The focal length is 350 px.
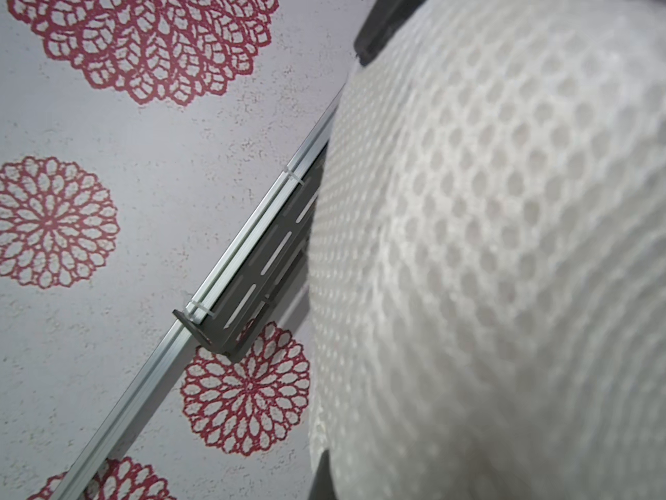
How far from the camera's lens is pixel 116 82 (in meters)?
0.548

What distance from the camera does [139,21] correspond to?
0.563m

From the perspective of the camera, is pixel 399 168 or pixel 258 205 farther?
pixel 258 205

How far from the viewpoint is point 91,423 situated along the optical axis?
1.708ft

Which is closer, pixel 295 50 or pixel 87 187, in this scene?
pixel 87 187

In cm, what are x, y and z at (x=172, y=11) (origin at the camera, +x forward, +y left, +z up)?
(57.5, 24.4, 34.4)

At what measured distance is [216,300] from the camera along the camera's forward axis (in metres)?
0.527

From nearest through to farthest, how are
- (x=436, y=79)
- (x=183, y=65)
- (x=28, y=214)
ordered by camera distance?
1. (x=436, y=79)
2. (x=28, y=214)
3. (x=183, y=65)

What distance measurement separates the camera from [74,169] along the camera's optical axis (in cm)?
53.0

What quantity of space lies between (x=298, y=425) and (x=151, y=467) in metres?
0.227

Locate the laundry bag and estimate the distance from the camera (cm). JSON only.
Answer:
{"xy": [585, 285], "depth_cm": 4.8}

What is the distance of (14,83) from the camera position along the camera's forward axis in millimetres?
513

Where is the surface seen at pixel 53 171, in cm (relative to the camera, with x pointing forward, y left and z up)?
(52.4, 38.9, 10.2)

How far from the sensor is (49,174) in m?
0.522

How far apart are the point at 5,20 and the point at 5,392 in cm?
47.7

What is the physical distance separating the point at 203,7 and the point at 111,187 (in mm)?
302

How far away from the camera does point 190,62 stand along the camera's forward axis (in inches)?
22.63

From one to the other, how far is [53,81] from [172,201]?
0.689 feet
